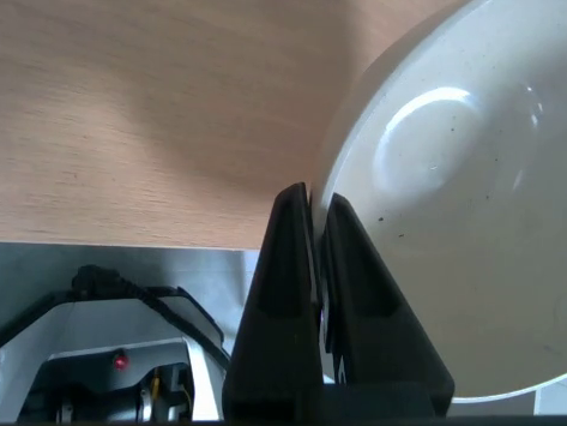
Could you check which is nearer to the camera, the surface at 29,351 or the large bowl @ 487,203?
large bowl @ 487,203
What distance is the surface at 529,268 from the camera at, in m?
0.162
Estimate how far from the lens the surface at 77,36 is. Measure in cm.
12.3
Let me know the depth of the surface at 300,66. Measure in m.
0.177
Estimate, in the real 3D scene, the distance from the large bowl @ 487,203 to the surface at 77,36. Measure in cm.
16.5
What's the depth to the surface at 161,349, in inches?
28.8
